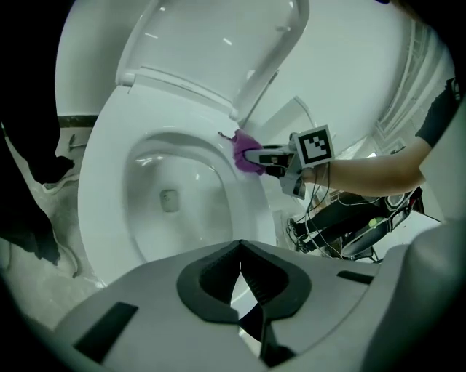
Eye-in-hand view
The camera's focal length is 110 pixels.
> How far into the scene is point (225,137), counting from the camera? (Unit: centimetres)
Maybe 30.0 centimetres.
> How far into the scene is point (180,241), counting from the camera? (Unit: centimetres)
Maybe 34.8 centimetres.
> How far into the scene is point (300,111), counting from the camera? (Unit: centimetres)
Maybe 47.9 centimetres.
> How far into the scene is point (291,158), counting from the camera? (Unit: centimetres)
Maybe 18.9 centimetres.
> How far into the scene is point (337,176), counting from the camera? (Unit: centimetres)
Maybe 19.8 centimetres.
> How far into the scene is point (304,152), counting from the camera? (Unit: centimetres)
Maybe 17.1 centimetres.
